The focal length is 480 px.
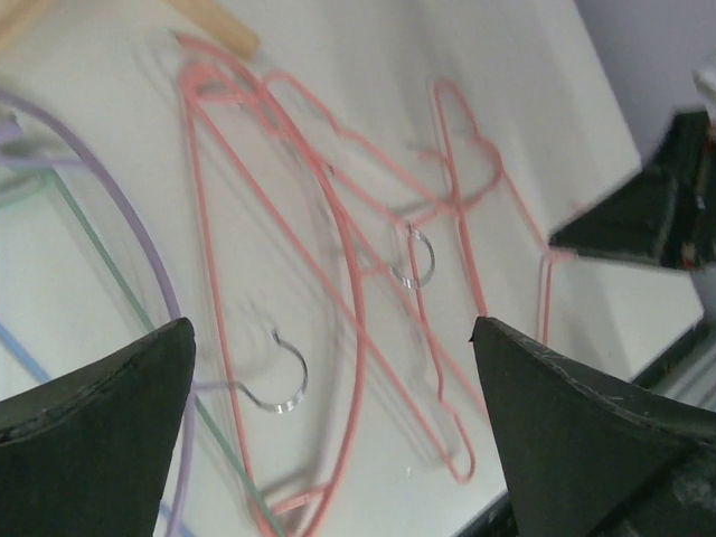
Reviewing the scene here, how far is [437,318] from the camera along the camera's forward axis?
0.45m

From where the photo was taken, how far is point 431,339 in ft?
1.45

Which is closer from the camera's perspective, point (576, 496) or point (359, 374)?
point (576, 496)

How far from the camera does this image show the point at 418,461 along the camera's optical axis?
41.3 centimetres

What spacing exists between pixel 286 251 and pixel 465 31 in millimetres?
346

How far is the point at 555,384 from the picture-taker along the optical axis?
0.10m

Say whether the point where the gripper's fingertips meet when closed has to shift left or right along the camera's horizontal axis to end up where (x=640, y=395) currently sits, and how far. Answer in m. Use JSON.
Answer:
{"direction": "right", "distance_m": 0.059}

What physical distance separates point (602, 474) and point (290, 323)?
0.32 metres

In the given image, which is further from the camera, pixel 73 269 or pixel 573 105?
pixel 573 105

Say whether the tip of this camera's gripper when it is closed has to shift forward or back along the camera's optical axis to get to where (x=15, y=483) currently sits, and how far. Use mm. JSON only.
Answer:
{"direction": "back", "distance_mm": 85}

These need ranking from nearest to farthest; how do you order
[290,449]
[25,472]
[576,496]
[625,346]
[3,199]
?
[25,472] → [576,496] → [3,199] → [290,449] → [625,346]

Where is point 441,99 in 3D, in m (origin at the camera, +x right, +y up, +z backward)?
(0.087, 0.177, -0.507)

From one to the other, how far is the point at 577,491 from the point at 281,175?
13.83 inches

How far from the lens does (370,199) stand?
44.0cm

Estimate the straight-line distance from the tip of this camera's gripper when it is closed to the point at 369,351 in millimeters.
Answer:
267

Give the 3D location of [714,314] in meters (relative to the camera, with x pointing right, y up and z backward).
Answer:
(0.520, -0.068, -0.717)

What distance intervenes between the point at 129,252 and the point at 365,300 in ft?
0.63

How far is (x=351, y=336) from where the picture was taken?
405mm

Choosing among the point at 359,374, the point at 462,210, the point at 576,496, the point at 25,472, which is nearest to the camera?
the point at 25,472

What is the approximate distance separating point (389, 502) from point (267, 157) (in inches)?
11.89

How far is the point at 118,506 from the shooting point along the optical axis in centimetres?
9.5

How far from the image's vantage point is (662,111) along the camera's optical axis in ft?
2.23

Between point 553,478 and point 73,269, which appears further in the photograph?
point 73,269

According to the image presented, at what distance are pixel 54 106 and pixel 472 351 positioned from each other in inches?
15.72

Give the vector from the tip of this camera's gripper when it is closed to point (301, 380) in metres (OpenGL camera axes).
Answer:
(-0.037, -0.070, -0.227)

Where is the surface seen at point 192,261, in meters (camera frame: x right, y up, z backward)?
(-0.123, 0.005, -0.353)

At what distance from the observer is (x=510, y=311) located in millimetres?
497
